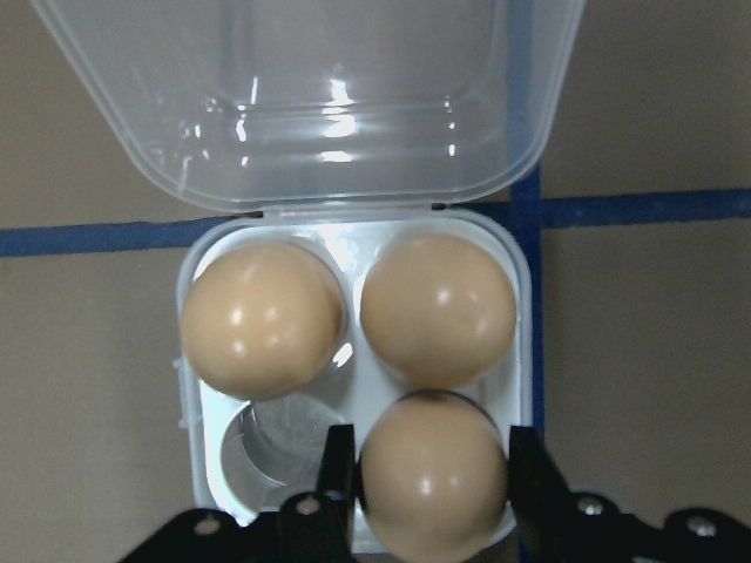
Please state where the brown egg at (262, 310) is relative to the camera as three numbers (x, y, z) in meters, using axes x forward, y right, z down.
(0.132, -0.029, 0.007)
